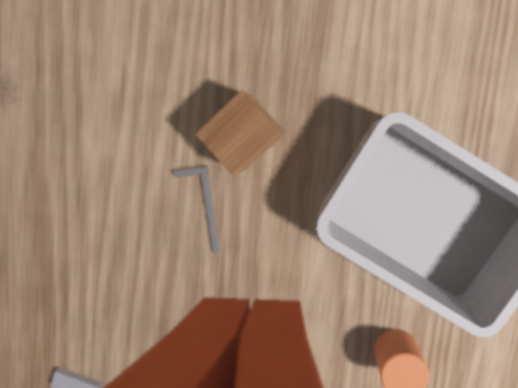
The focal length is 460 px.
**my fingertips and the block at (240, 133): how far apart (metres)? Reply in plain English.**
The block at (240, 133) lies roughly 0.290 meters from the fingertips.

**I want to point straight at the cylinder. In my camera view, up or down? Reply in plain English.**
From the wrist cam's viewpoint, getting the tool on the cylinder means going down.

**From the tips of the fingers, how far is it to the bin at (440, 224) (metres)? Reply in plain English.**
Measured at the fingertips, my distance to the bin is 0.363 meters.

**fingers -> pixel (319, 75): lateral, vertical, depth (metres)? Reply in plain English.**
For the jaws to reach pixel (319, 75), they need to travel 0.011 meters to the right, 0.083 meters up and 0.349 meters forward.

**would 0.1 meters of forward travel leave the gripper short of the cylinder**
yes

